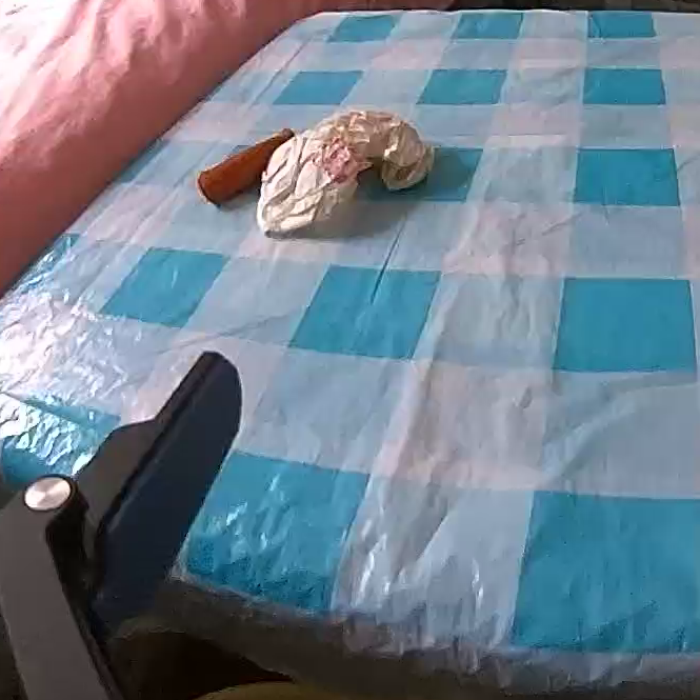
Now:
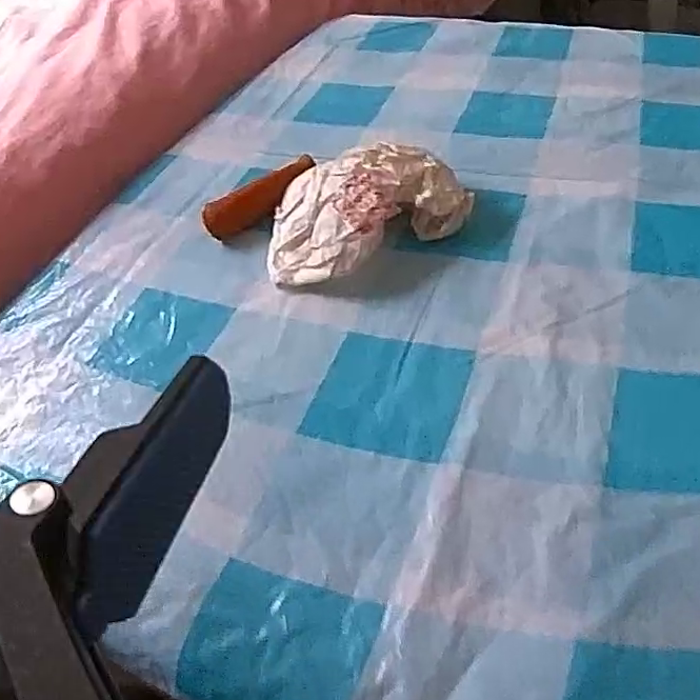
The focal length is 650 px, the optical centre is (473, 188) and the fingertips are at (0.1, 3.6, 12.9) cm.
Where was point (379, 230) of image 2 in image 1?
[352, 180]
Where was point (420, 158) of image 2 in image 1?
[386, 120]
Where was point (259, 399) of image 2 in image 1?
[255, 323]
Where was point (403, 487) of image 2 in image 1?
[381, 381]
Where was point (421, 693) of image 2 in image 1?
[402, 545]
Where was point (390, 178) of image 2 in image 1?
[361, 137]
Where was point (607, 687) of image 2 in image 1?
[566, 530]
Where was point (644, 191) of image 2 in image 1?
[587, 139]
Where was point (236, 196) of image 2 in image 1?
[227, 164]
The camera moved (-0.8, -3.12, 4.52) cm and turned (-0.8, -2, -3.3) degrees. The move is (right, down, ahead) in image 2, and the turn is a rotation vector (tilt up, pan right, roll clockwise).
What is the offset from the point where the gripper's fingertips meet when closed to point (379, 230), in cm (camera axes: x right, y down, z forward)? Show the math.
Same point in image 1: (352, 180)
Lens distortion: small
Corrected for the turn = (352, 180) rotated by (0.8, 2, 3.3) degrees = (376, 165)
Shift in y = 165 − 230 = -65 px
Pixels from centre = 165 − 188 = -23 px
Depth = (focal length × move down − pixels from centre × move ahead) ÷ shift = (650 × (-3.12) − (-23) × 4.52) ÷ (-65) = (-2028 − (-103.96)) ÷ (-65) = -1924.04 ÷ (-65) = 29.6 cm
Right of the camera = (x − centre x) × depth ÷ focal length = (379 − 473) × 29.6 ÷ 650 = -4.3 cm
Down from the camera = (y − centre y) × depth ÷ focal length = (230 − 188) × 29.6 ÷ 650 = 1.9 cm
Offset = (right, down, depth) − fingertips = (-4.3, 1.9, 29.6) − (0.1, 3.6, 12.9) = (-4.4, -1.7, 16.7) cm
Would closing now pinch that exact spot? no
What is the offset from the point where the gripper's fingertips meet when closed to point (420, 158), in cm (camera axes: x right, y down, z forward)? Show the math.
Same point in image 1: (386, 120)
Lens distortion: small
Corrected for the turn = (386, 120) rotated by (0.8, 2, 3.3) degrees = (413, 107)
Shift in y = 107 − 158 = -51 px
Pixels from centre = 107 − 188 = -81 px
Depth = (focal length × move down − pixels from centre × move ahead) ÷ shift = (650 × (-3.12) − (-81) × 4.52) ÷ (-51) = (-2028 − (-366.12)) ÷ (-51) = -1661.88 ÷ (-51) = 32.6 cm
Right of the camera = (x − centre x) × depth ÷ focal length = (420 − 473) × 32.6 ÷ 650 = -2.7 cm
Down from the camera = (y − centre y) × depth ÷ focal length = (158 − 188) × 32.6 ÷ 650 = -1.5 cm
Offset = (right, down, depth) − fingertips = (-2.7, -1.5, 32.6) − (0.1, 3.6, 12.9) = (-2.8, -5.1, 19.7) cm
Would closing now pinch that exact spot? no
